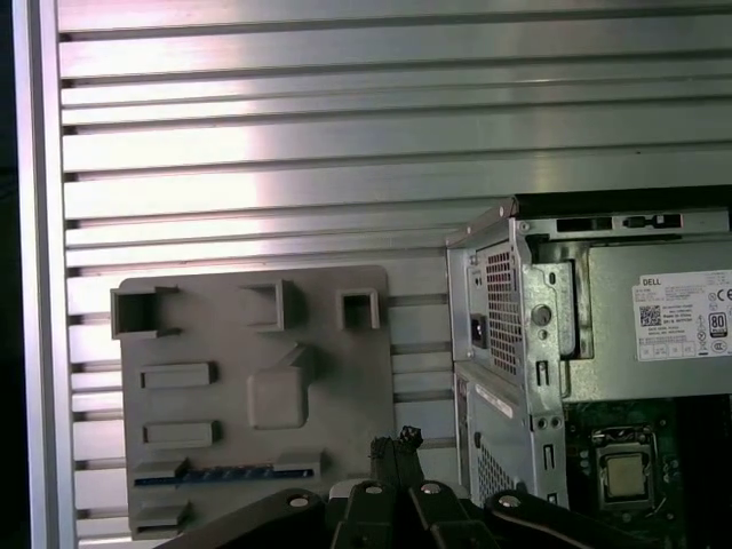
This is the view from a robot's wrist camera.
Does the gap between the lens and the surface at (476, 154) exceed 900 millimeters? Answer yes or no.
no

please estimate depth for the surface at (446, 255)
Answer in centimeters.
roughly 37.8 centimeters

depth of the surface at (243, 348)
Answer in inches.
roughly 14.5 inches

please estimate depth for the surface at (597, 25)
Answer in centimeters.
roughly 38.8 centimeters

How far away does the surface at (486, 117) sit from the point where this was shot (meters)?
roughly 0.384 meters

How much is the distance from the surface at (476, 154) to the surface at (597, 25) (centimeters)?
roughly 15.7 centimeters

